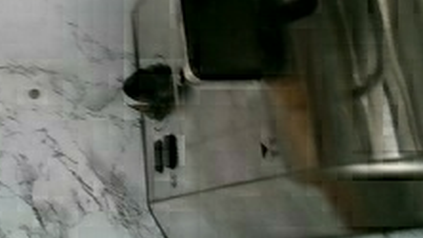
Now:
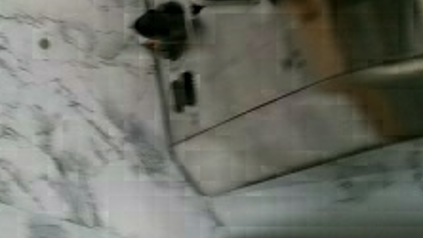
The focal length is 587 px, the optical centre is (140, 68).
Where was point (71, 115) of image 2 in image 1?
[54, 165]
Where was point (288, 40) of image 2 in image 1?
[270, 127]
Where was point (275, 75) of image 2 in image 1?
[254, 157]
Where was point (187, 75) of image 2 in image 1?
[171, 138]
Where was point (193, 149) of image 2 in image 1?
[171, 210]
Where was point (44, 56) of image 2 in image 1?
[33, 106]
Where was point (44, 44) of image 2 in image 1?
[34, 94]
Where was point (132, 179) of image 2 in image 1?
[109, 231]
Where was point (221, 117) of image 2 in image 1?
[200, 185]
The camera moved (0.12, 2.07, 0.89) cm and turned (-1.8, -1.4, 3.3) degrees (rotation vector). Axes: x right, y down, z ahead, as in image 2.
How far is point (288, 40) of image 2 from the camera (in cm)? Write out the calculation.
In image 1: (270, 127)
Lens distortion: small
With the camera's turn undone = (270, 127) rotated by (1.8, 1.4, -3.3) degrees = (287, 101)
Parallax in y = 101 − 40 = 61 px
Pixels from centre = 101 − 68 = 33 px
Depth = (focal length × move down − pixels from centre × move ahead) ÷ parallax = (587 × 2.07 − 33 × 0.89) ÷ 61 = (1215.09 − 29.37) ÷ 61 = 1185.72 ÷ 61 = 19.4 cm
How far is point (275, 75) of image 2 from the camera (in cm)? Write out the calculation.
In image 1: (254, 157)
Lens distortion: small
With the camera's turn undone = (254, 157) rotated by (1.8, 1.4, -3.3) degrees = (273, 132)
Parallax in y = 132 − 75 = 57 px
Pixels from centre = 132 − 68 = 64 px
Depth = (focal length × move down − pixels from centre × move ahead) ÷ parallax = (587 × 2.07 − 64 × 0.89) ÷ 57 = (1215.09 − 56.96) ÷ 57 = 1158.13 ÷ 57 = 20.3 cm
